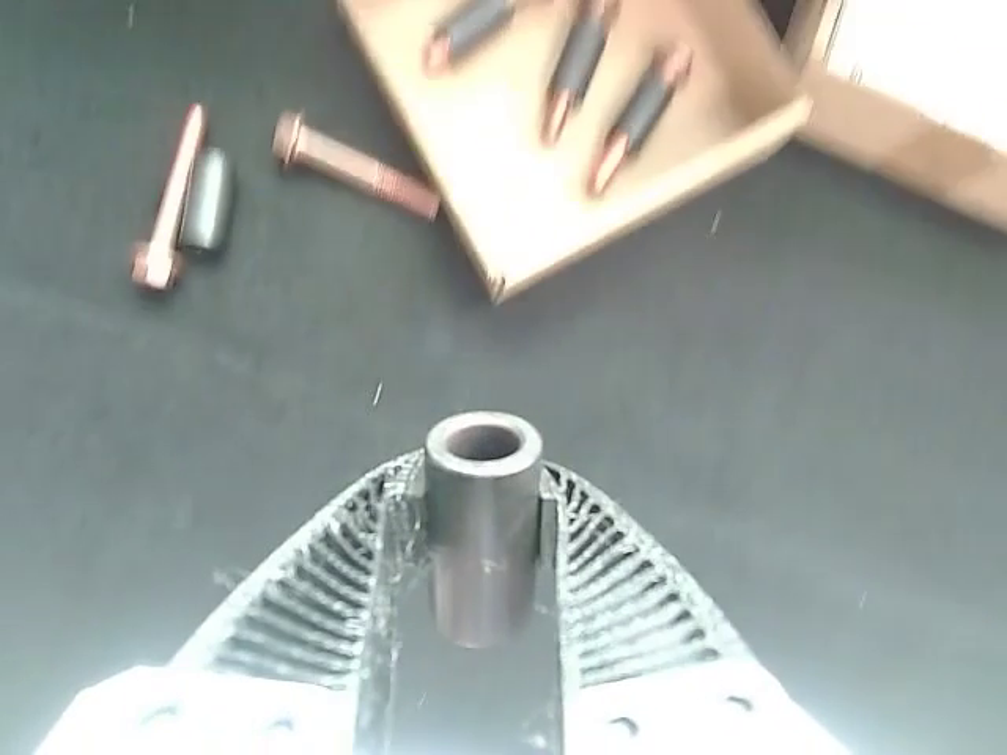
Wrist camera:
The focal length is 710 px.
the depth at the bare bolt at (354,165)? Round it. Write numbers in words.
Thirty-two centimetres.
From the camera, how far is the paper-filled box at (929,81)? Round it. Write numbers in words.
Thirty-two centimetres.
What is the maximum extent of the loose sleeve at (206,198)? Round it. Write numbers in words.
Four centimetres.
